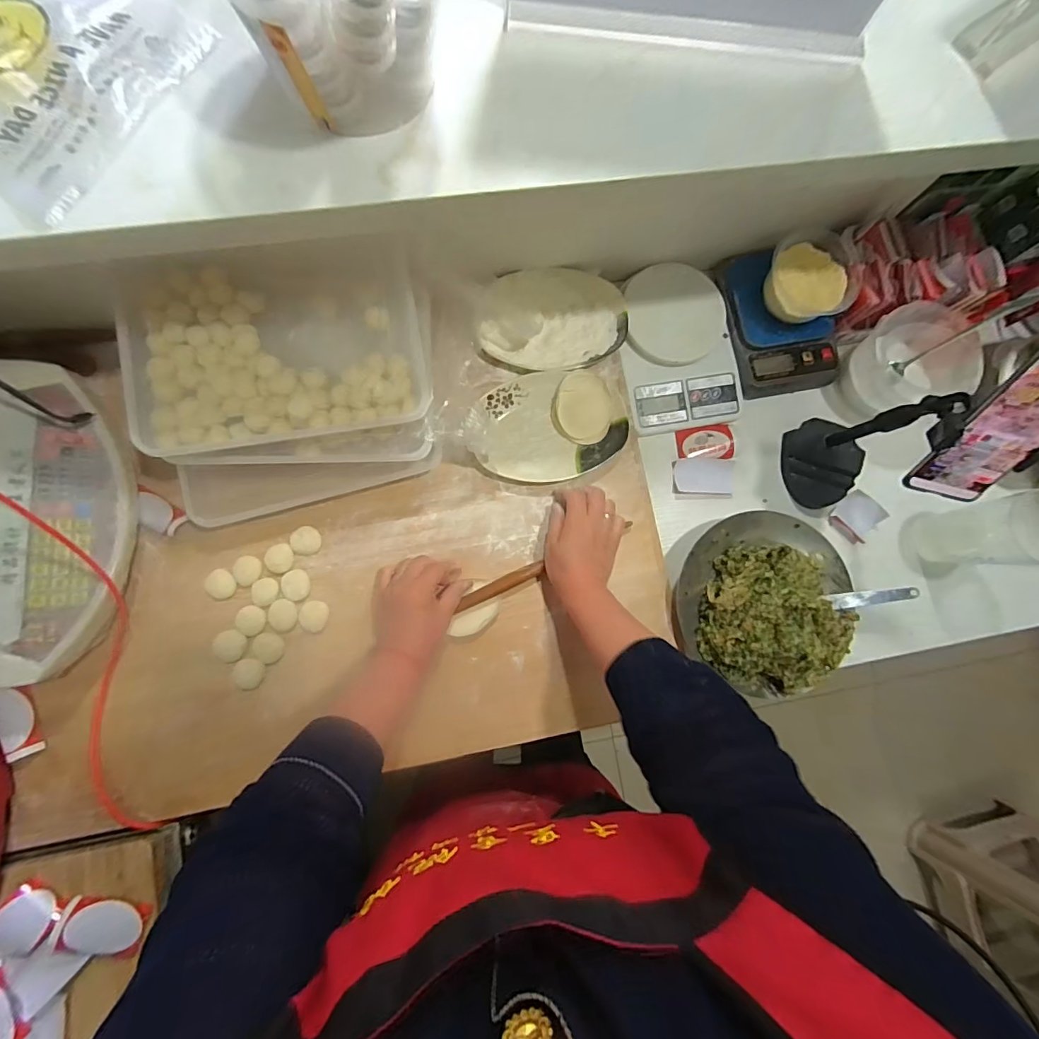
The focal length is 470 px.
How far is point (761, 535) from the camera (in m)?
0.531
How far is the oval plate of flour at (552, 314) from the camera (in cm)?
60.5
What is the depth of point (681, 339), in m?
0.619
